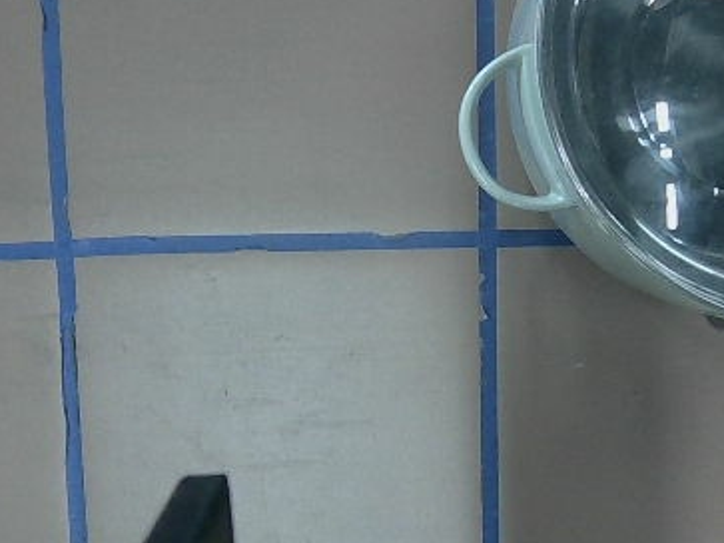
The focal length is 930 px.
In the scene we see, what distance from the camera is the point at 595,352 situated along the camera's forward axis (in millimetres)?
524

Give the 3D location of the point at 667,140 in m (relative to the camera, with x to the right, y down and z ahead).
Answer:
(0.156, -0.067, 0.467)

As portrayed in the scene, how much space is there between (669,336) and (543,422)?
0.09m

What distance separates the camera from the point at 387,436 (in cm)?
53.9

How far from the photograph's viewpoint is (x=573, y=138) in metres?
0.38

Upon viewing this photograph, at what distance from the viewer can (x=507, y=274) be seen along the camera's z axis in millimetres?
524

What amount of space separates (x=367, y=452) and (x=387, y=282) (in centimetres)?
9.9

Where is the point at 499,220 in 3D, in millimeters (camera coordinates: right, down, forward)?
(77, -29, 521)

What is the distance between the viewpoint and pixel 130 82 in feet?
1.74

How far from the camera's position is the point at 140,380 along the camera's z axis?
0.55 meters

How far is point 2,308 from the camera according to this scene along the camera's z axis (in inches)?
21.60

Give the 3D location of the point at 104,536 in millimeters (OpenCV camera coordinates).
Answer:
(-149, 154, 559)

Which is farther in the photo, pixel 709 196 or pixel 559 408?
pixel 559 408

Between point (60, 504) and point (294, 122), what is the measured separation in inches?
10.21

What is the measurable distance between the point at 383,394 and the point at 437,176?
128mm

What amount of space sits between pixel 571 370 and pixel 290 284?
0.17 meters

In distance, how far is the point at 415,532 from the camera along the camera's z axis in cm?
54.3

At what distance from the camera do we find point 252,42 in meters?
0.52

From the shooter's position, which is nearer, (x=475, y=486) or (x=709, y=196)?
(x=709, y=196)

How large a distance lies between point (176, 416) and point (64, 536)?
9.8cm
